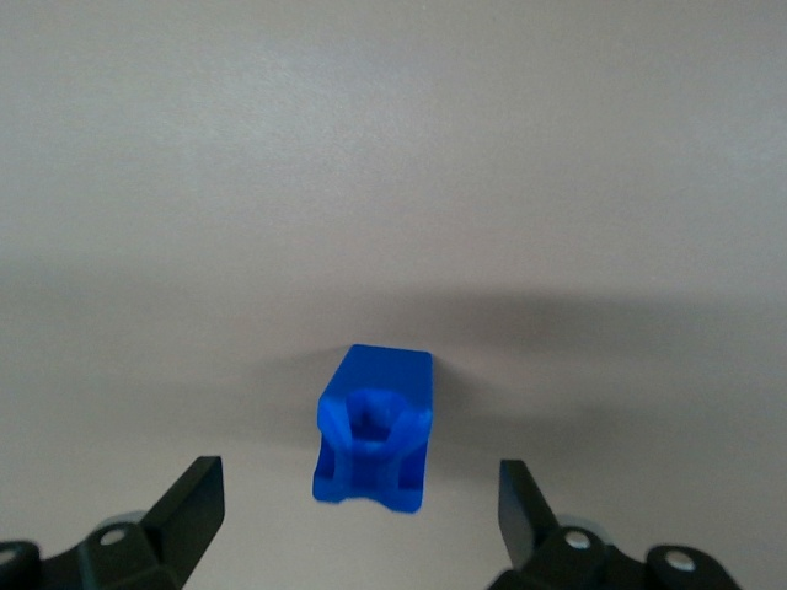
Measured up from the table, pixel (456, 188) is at 0 millimetres.
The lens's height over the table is 255 millimetres.
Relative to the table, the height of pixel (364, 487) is 90 millimetres.
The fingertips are 112 millimetres off the table.
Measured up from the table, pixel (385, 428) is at 80 millimetres.
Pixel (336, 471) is 85 millimetres above the table.
